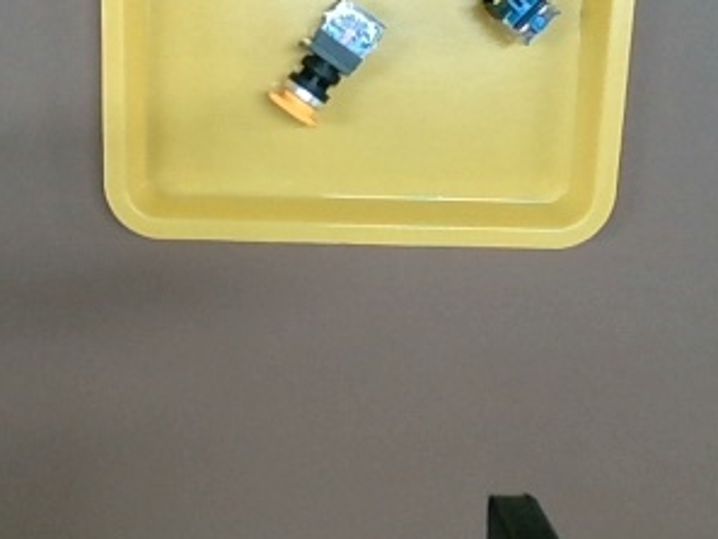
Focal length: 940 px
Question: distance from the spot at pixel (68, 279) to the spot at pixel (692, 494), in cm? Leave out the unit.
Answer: 47.5

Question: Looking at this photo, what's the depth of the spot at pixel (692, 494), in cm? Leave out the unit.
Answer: 72.0

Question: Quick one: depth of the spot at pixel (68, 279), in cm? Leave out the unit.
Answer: 64.0

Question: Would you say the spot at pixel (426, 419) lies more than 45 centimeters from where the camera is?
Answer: Yes.

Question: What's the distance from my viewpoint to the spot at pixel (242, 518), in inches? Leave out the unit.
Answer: 27.7

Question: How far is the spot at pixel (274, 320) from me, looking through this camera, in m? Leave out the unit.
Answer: 0.659

